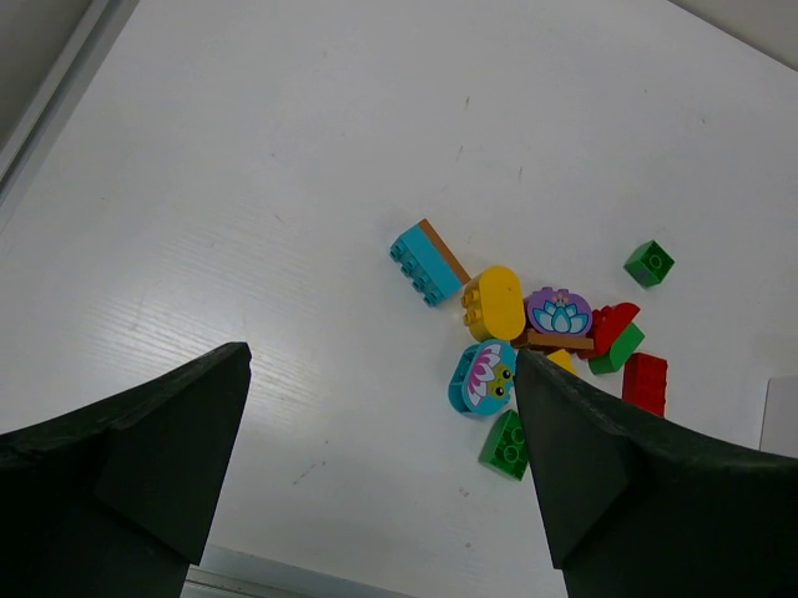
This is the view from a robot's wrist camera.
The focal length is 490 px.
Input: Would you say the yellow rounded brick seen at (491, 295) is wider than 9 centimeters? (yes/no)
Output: no
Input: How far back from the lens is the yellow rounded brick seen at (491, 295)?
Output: roughly 39.9 centimeters
